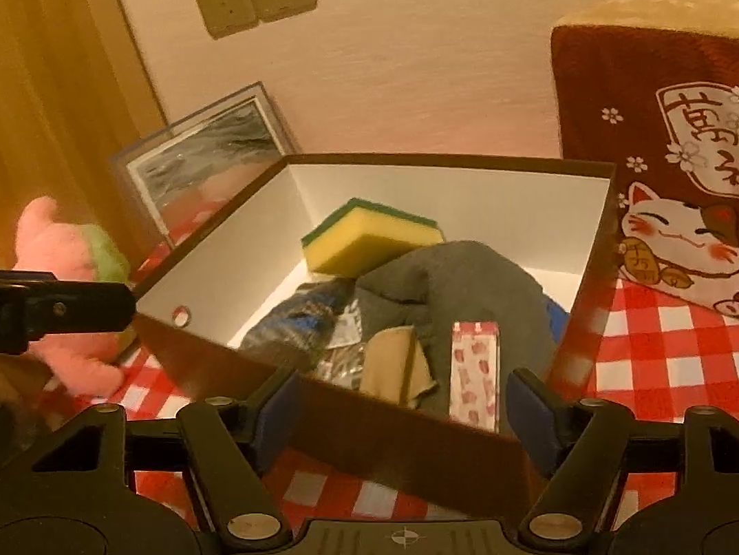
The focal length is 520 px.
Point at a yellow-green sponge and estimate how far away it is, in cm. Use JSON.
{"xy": [361, 236], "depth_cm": 39.6}
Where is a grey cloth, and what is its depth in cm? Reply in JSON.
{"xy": [430, 289], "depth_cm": 38.3}
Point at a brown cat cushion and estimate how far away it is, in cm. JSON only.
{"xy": [705, 81], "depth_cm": 27.4}
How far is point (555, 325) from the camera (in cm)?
39.2
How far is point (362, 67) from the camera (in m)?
0.599
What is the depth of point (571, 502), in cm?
6.2
